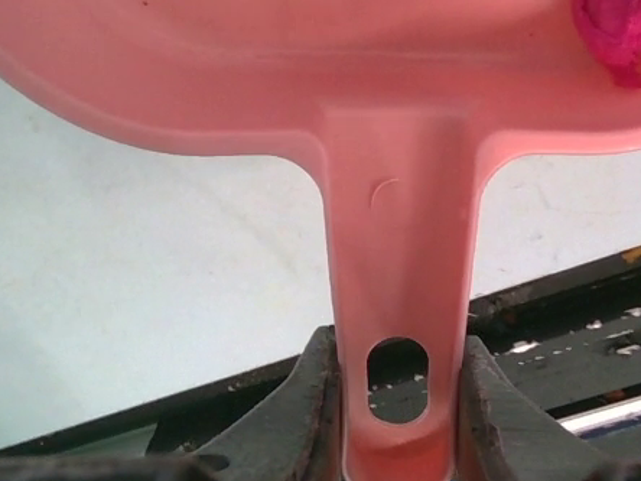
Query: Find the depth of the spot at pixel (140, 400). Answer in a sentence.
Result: Relative to the camera, the spot at pixel (140, 400) sits at a depth of 27.8 centimetres.
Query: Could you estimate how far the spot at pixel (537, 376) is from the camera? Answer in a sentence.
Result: In this image, the depth of the spot at pixel (537, 376) is roughly 25.5 centimetres.
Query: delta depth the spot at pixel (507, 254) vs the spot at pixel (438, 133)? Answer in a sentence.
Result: The difference in camera distance, the spot at pixel (507, 254) minus the spot at pixel (438, 133), is 13.0 centimetres.
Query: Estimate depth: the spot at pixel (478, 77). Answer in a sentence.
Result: The spot at pixel (478, 77) lies at roughly 11.0 centimetres from the camera.
